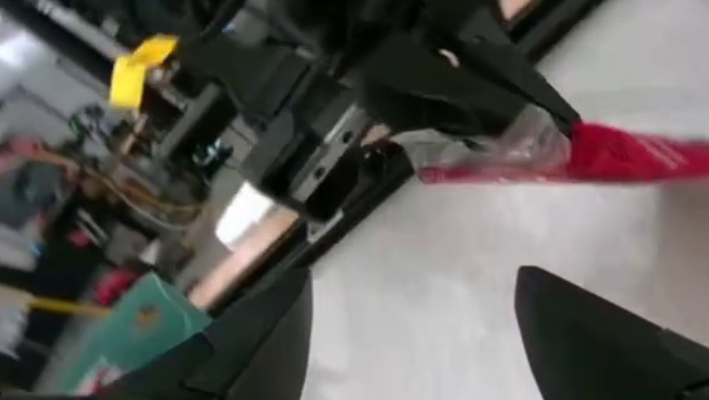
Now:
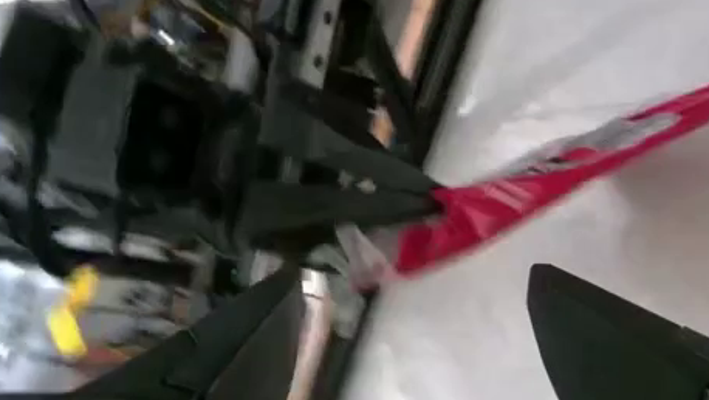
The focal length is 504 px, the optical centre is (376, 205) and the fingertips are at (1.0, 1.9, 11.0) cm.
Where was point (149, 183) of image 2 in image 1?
out of view
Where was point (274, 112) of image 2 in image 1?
out of view
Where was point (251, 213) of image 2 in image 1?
[376, 61]
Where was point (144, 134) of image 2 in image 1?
out of view
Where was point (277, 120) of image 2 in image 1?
out of view
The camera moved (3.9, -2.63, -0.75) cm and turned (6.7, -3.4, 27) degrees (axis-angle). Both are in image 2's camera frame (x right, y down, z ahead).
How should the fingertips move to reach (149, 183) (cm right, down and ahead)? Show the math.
Same point in image 1: out of view, so can't triangulate
Depth ≈ 19.7 cm
Right of the camera = (x - centre x) * depth / focal length = (149 - 376) * 19.7 / 504 = -8.9 cm
Down from the camera = (y - centre y) * depth / focal length = (183 - 205) * 19.7 / 504 = -0.9 cm
From the fingertips = (right, down, depth) - fingertips = (-8.9, -0.9, 19.7) - (1.0, 1.9, 11.0) = (-9.9, -2.8, 8.7) cm
Is that point where the fingertips would close? no
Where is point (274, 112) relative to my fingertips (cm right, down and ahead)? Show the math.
Same point in image 1: out of view, so can't triangulate
Depth ≈ 20.1 cm
Right of the camera = (x - centre x) * depth / focal length = (274 - 376) * 20.1 / 504 = -4.1 cm
Down from the camera = (y - centre y) * depth / focal length = (112 - 205) * 20.1 / 504 = -3.7 cm
From the fingertips = (right, down, depth) - fingertips = (-4.1, -3.7, 20.1) - (1.0, 1.9, 11.0) = (-5.1, -5.6, 9.1) cm
Is that point where the fingertips would close? no
